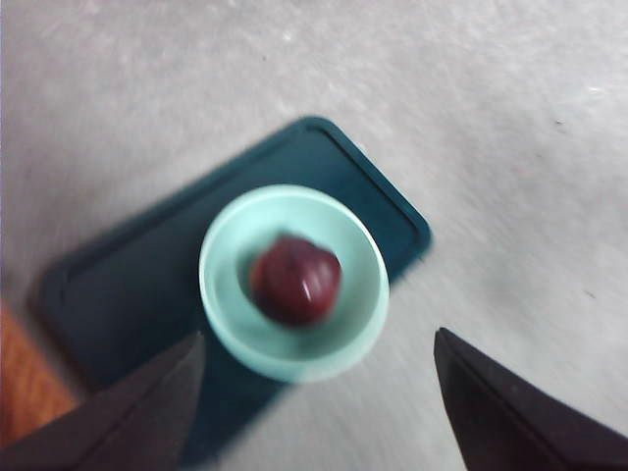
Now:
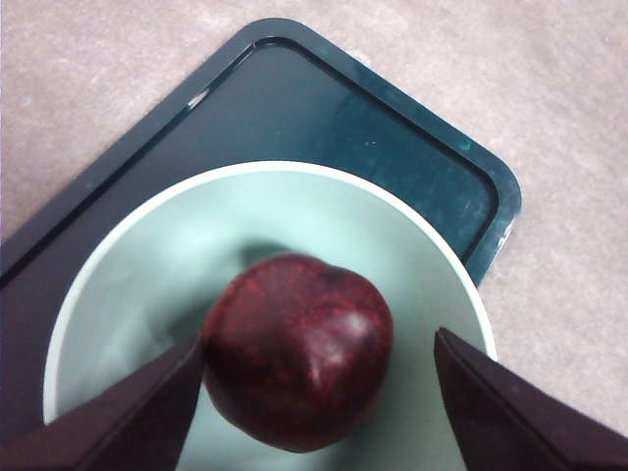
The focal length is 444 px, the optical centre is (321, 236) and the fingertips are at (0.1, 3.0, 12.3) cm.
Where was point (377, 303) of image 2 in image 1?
[336, 265]
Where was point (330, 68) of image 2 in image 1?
[343, 150]
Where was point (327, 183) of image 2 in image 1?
[327, 207]
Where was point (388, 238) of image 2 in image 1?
[350, 238]
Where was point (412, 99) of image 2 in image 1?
[384, 177]
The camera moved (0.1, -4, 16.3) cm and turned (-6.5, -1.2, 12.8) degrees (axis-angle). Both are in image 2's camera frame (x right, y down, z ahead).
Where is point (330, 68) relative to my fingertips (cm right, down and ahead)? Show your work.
In image 1: (343, 150)
Lens distortion: small
Corrected for the turn = (343, 150) rotated by (6.5, 1.2, -12.8) degrees = (327, 93)
Parallax in y = 93 - 68 = 25 px
Pixels from centre = 93 - 236 = -143 px
Depth = (focal length * move down - pixels from centre * move ahead) / parallax = (444 * (-4) - (-143) * 16.3) / 25 = (-1776 - (-2330.9)) / 25 = 554.9 / 25 = 22.2 cm
Right of the camera = (x - centre x) * depth / focal length = (330 - 321) * 22.2 / 444 = 0.4 cm
Down from the camera = (y - centre y) * depth / focal length = (68 - 236) * 22.2 / 444 = -8.4 cm
From the fingertips = (right, down, depth) - fingertips = (0.4, -8.4, 22.2) - (0.1, 3.0, 12.3) = (0.3, -11.4, 9.9) cm
Between the fingers? no
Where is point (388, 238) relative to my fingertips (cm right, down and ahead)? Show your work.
In image 1: (350, 238)
Lens distortion: small
Corrected for the turn = (350, 238) rotated by (6.5, 1.2, -12.8) degrees = (354, 180)
Parallax in y = 180 - 238 = -58 px
Pixels from centre = 180 - 236 = -56 px
Depth = (focal length * move down - pixels from centre * move ahead) / parallax = (444 * (-4) - (-56) * 16.3) / (-58) = (-1776 - (-912.8)) / (-58) = -863.2 / (-58) = 14.9 cm
Right of the camera = (x - centre x) * depth / focal length = (388 - 321) * 14.9 / 444 = 2.2 cm
Down from the camera = (y - centre y) * depth / focal length = (238 - 236) * 14.9 / 444 = 0.1 cm
From the fingertips = (right, down, depth) - fingertips = (2.2, 0.1, 14.9) - (0.1, 3.0, 12.3) = (2.1, -2.9, 2.6) cm
Between the fingers? no
